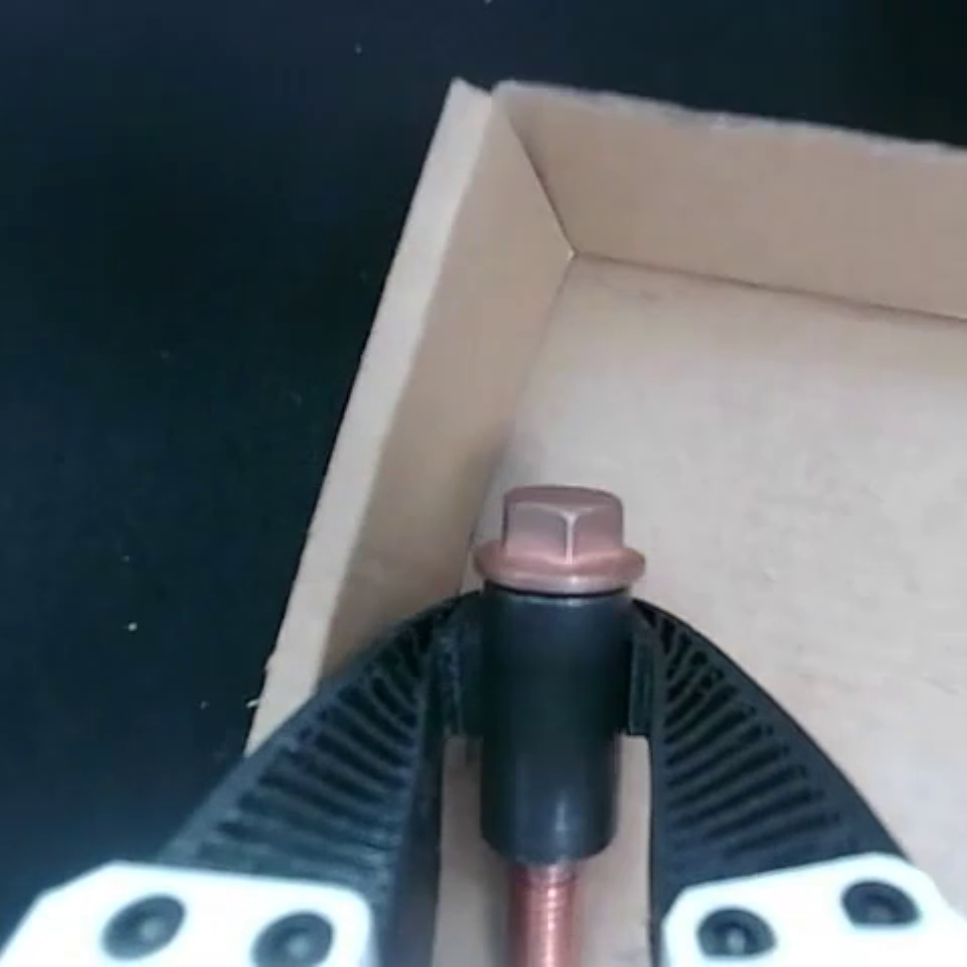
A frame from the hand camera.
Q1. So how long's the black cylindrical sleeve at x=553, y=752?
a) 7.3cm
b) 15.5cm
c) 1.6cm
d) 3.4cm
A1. d

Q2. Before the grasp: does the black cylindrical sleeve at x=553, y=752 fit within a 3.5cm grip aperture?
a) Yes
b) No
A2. a

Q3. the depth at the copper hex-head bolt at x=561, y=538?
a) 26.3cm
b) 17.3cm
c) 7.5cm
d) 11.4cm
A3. d

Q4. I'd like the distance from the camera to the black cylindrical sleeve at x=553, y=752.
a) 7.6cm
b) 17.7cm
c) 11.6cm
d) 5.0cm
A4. c

